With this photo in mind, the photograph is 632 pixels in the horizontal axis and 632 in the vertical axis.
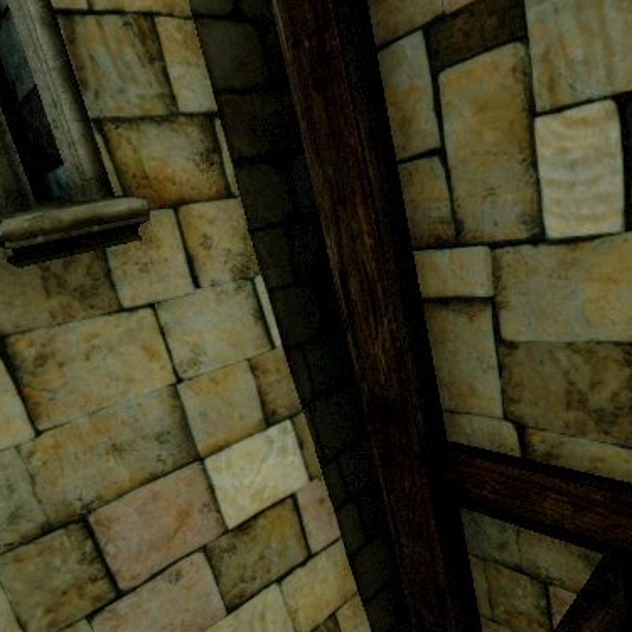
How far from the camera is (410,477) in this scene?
104 inches

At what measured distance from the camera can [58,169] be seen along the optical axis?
7.14 ft

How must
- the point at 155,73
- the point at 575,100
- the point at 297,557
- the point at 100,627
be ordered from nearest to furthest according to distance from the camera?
1. the point at 575,100
2. the point at 100,627
3. the point at 155,73
4. the point at 297,557

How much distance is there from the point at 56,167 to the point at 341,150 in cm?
112

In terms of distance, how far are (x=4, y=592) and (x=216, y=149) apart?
1.91 metres

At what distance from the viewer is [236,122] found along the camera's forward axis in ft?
8.25

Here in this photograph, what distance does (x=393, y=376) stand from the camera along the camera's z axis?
2519 millimetres

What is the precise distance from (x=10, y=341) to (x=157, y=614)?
125 cm

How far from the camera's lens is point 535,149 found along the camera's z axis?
1888 millimetres

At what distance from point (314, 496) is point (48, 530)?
48.4 inches

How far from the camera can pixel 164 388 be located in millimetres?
2311

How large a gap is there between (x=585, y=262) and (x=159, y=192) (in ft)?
5.56

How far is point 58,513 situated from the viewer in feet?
6.69

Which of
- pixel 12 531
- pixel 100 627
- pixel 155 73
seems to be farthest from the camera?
pixel 155 73

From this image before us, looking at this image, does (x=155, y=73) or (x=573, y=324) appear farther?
(x=155, y=73)

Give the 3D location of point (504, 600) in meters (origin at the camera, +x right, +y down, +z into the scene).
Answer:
(0.99, 1.50, 2.68)

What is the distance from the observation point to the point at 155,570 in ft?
7.34

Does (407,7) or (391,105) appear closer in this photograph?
(407,7)

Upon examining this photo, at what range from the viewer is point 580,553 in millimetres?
2235

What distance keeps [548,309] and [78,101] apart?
192 cm

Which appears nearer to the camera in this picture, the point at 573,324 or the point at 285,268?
the point at 573,324

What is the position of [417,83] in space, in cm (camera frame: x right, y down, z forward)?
(41, -92, 218)

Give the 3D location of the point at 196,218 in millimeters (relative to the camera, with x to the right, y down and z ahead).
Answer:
(-512, -419, 2427)
